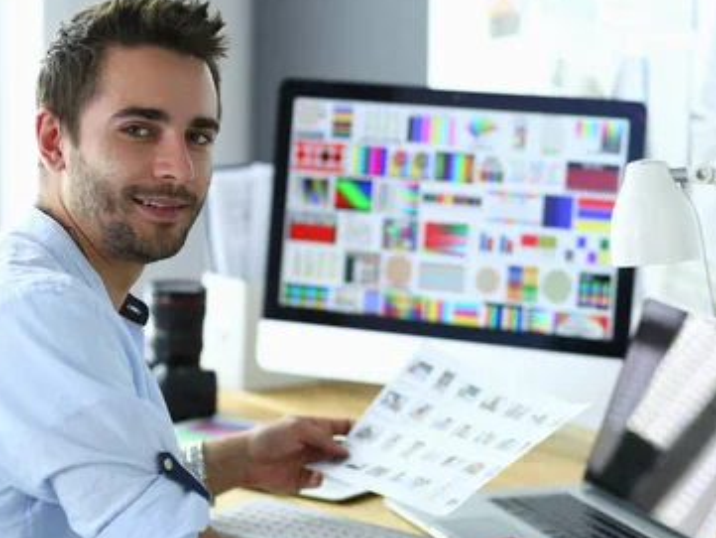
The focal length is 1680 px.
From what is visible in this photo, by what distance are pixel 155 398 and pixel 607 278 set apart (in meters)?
0.76

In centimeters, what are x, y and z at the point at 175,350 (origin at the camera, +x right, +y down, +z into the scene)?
(-27, 12, 251)

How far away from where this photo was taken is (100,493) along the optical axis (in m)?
1.51

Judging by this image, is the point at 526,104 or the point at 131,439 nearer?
the point at 131,439

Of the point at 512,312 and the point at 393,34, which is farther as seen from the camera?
the point at 393,34

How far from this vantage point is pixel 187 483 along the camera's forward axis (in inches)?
61.2

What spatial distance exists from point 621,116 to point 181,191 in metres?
0.74

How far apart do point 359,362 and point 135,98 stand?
83cm

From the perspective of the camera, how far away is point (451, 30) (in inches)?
109

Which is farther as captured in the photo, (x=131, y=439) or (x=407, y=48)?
(x=407, y=48)

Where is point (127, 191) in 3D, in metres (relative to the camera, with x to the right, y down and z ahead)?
(-0.24, -0.08, 1.74)

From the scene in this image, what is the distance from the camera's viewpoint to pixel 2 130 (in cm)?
294

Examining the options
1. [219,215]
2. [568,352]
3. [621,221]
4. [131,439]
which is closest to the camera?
[131,439]

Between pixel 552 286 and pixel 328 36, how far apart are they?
0.93 meters

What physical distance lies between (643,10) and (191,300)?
789 mm

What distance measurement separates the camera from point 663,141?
95.2 inches

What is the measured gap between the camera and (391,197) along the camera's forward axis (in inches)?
95.1

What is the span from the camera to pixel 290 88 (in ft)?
8.03

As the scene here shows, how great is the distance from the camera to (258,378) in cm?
271

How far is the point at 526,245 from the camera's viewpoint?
233 cm

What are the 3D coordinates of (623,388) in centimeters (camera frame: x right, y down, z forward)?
(34, 15, 217)

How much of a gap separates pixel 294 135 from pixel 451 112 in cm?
24

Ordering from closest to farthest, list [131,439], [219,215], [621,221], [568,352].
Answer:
[131,439]
[621,221]
[568,352]
[219,215]
